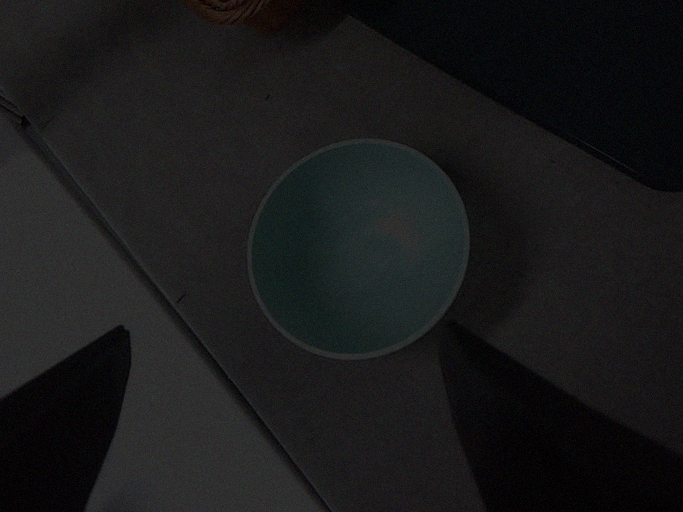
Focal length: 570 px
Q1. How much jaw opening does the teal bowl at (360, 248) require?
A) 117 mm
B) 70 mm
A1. A)

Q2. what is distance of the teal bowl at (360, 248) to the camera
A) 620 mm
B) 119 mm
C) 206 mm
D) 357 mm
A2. D)

